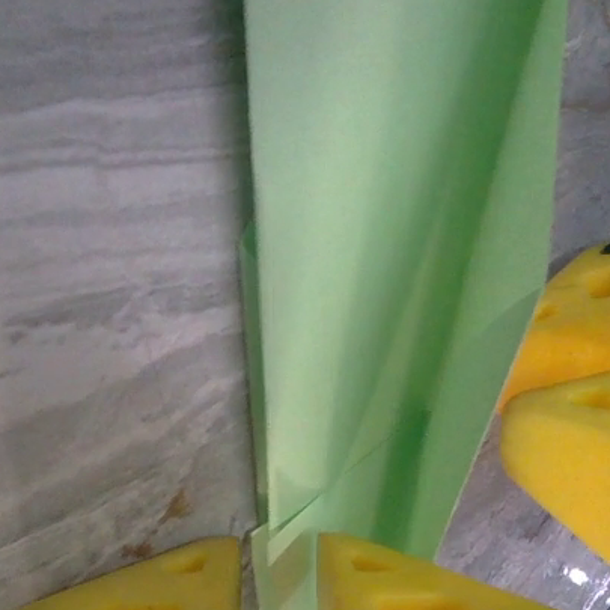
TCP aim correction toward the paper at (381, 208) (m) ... right by 0.016; up by 0.051
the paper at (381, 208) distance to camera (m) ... 0.091
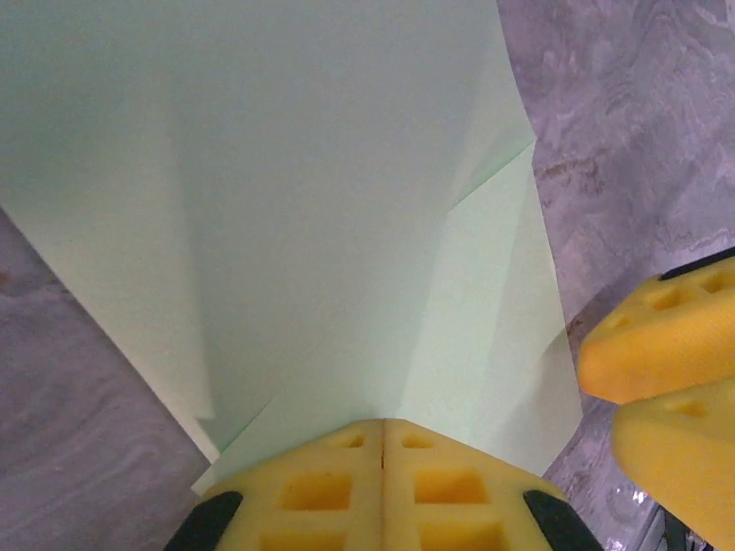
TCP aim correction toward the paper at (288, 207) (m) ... left by 0.015; up by 0.050
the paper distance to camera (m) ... 0.073
